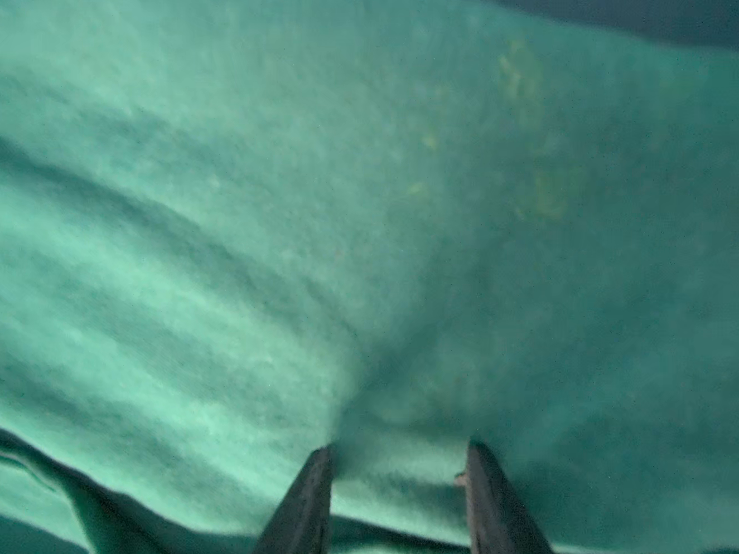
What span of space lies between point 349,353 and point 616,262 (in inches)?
2.45

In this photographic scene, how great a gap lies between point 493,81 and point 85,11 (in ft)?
0.25

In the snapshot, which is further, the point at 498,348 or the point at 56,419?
the point at 56,419

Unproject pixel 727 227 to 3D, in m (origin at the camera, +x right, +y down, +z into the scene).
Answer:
(0.068, -0.009, 0.067)

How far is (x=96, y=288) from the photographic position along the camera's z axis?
97 mm

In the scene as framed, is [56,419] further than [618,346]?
Yes

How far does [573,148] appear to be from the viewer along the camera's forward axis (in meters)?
0.07

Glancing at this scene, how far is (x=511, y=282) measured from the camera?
0.08 m

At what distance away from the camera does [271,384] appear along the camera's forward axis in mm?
101

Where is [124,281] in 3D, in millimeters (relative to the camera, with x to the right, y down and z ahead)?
(-59, 1, 94)

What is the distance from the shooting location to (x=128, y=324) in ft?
0.33

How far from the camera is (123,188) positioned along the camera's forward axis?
8.3 centimetres

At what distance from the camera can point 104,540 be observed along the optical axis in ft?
0.47

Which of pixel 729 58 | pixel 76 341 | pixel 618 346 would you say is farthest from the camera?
pixel 76 341

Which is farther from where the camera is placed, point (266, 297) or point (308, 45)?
point (266, 297)

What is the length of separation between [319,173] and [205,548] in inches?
5.18

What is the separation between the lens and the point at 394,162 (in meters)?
0.08

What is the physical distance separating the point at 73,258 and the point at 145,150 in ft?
0.11

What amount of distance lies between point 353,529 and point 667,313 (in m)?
0.10

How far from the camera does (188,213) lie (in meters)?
0.08

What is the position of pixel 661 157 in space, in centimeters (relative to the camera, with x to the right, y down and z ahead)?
(5.5, -2.1, 6.6)

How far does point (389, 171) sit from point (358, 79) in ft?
0.06

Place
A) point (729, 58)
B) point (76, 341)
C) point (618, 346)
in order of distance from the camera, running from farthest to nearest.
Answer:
1. point (76, 341)
2. point (618, 346)
3. point (729, 58)
